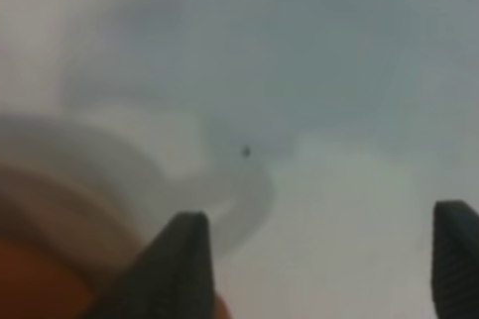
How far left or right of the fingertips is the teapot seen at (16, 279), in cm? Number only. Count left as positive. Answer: 7.6
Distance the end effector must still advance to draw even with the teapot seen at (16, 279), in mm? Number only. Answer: 33
